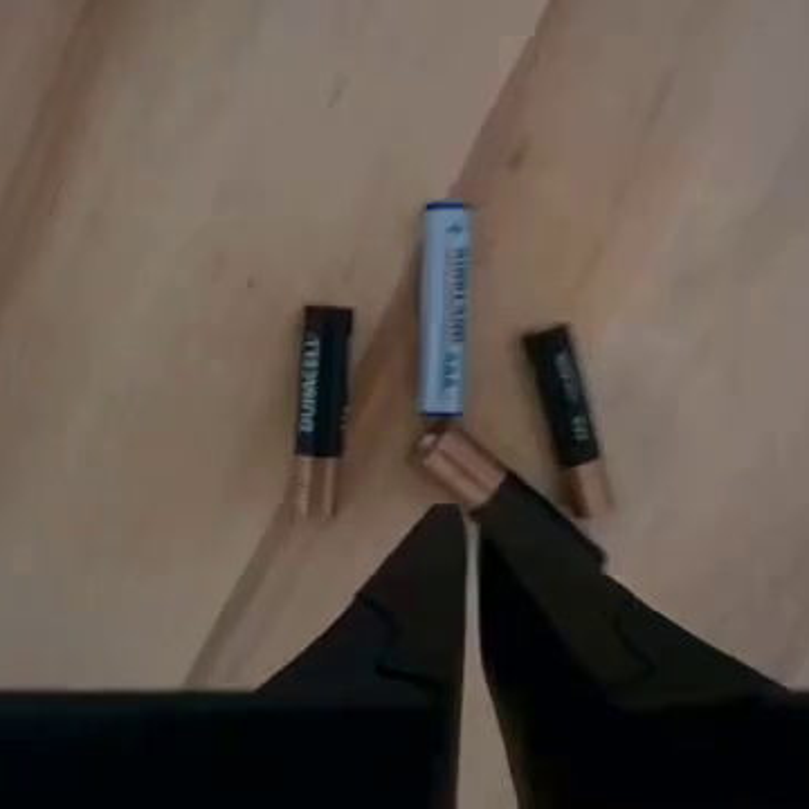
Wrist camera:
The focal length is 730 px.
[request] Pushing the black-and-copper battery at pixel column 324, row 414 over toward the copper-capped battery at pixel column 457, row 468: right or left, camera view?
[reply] right
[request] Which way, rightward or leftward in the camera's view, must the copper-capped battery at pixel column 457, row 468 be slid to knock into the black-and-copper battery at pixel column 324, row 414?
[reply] leftward
